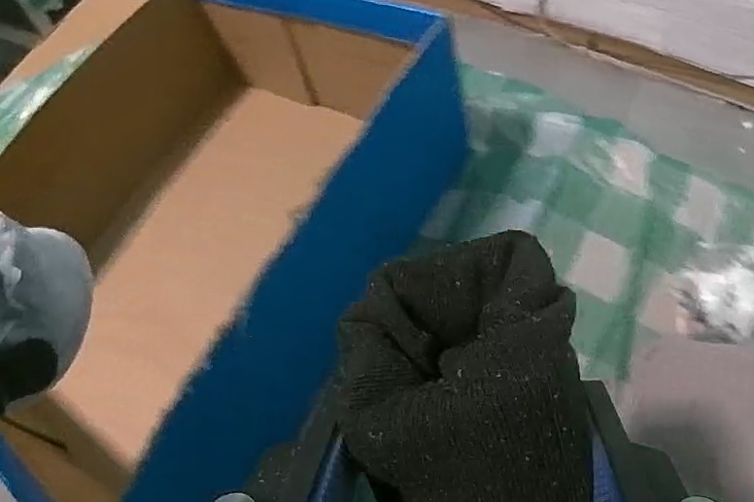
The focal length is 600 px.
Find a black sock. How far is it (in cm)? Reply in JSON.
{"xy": [462, 396], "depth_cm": 9.7}
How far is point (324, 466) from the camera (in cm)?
8.9
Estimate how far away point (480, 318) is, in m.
0.113
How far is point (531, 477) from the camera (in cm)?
10.0
